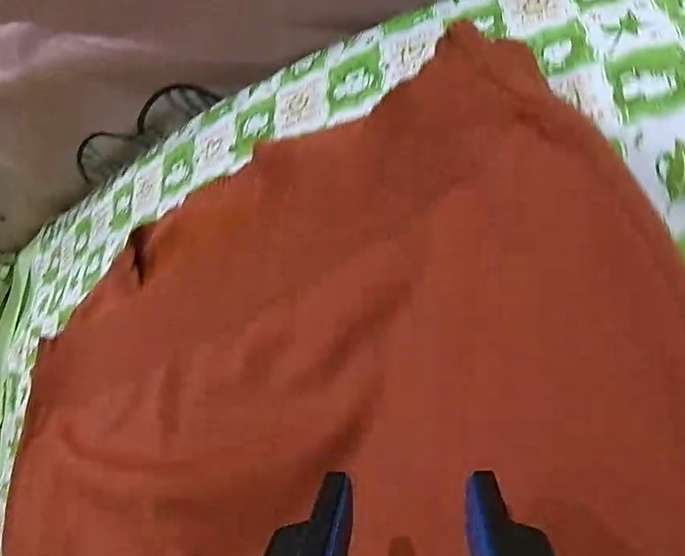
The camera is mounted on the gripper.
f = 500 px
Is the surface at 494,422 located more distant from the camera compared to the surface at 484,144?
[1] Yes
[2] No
[2]
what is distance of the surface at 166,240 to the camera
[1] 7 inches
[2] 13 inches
[2]
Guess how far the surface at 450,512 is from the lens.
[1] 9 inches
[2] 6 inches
[2]
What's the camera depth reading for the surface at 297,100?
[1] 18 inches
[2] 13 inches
[2]
